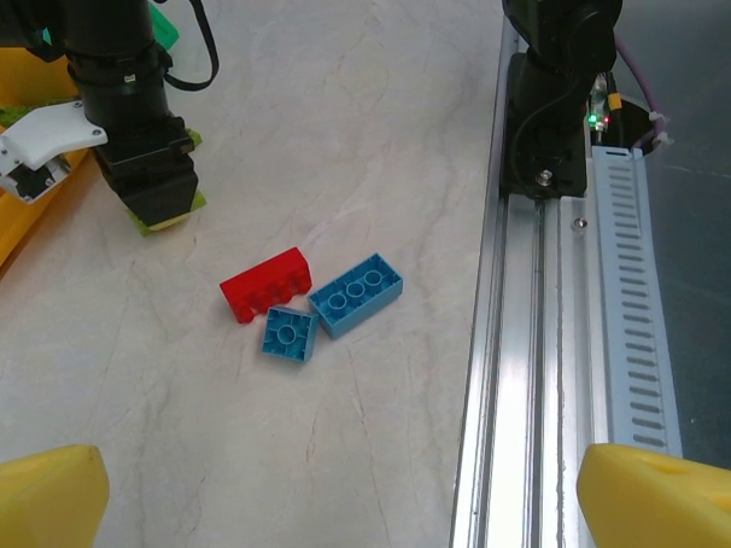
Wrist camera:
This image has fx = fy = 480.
<question>Which lateral direction decreases the gripper's distance from the red lego at (279,278)?</question>
<answer>left</answer>
<question>Relative to the small blue brick at (351,298), how far left/right, up/down and forward/back is the red lego at (279,278), using the camera's directions?</question>
<answer>left by 5.2 cm / up by 1.5 cm / forward by 0.2 cm</answer>
